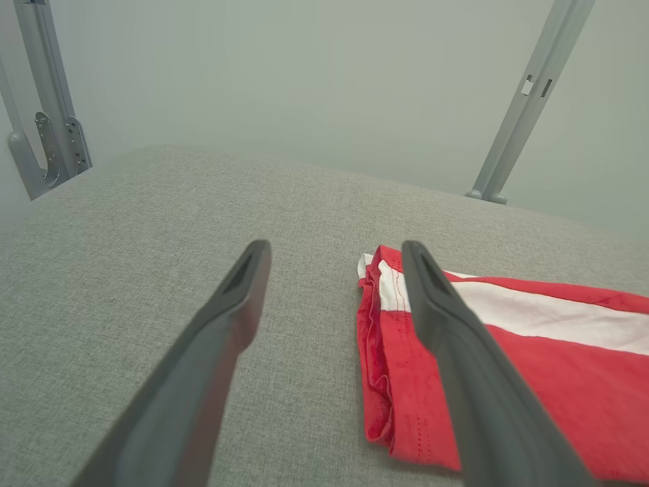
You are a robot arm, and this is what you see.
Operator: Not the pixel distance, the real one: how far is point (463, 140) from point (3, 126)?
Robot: 0.881 metres.
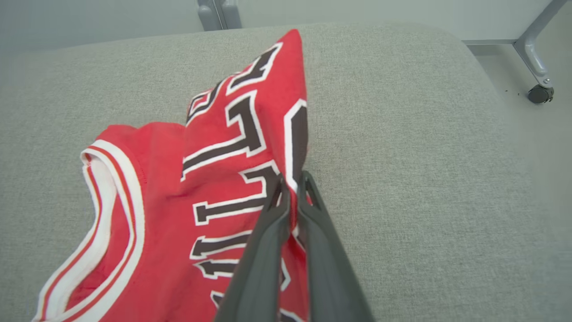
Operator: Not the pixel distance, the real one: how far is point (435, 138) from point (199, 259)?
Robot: 0.240 metres.
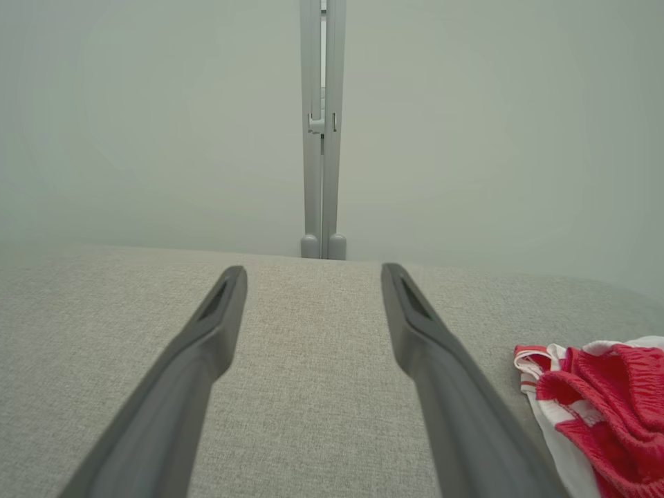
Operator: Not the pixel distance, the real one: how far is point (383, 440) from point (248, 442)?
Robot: 0.090 metres.
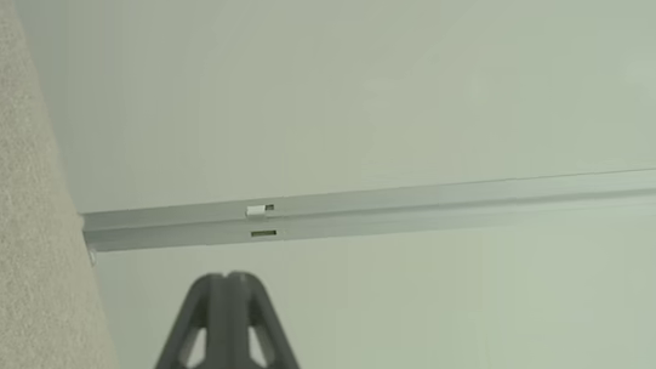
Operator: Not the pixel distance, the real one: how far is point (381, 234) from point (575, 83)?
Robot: 0.260 metres.
